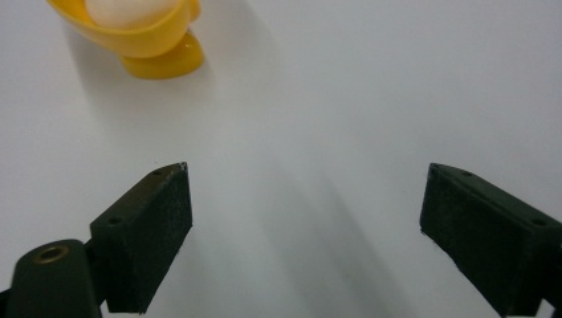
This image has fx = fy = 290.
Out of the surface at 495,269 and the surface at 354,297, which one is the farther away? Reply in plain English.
The farther one is the surface at 354,297.

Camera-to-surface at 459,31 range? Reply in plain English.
Looks like 0.212 meters.

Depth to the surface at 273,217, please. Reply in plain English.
Its depth is about 0.148 meters.

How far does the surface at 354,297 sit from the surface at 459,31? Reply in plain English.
I'd say 0.203 meters.

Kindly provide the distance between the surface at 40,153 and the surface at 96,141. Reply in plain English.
Around 0.030 meters.

